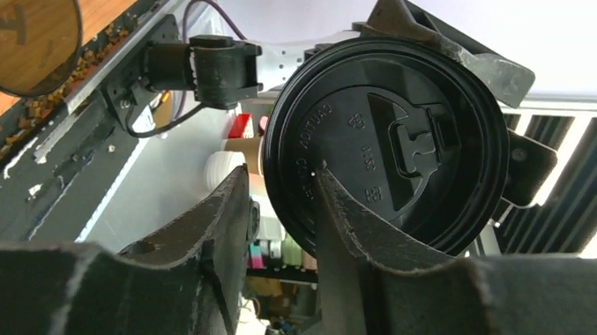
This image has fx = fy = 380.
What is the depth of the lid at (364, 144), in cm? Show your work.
True span ~ 9.3 cm
Edge pixels: (264, 145), (507, 144)
Span in the image = sqrt((507 - 264)**2 + (145 - 144)**2) = 243 px
Depth = focal length * true span / span in the image = 380 * 9.3 / 243 = 14.5 cm
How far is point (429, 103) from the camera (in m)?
0.150
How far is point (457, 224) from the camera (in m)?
0.149
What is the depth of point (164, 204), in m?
0.584
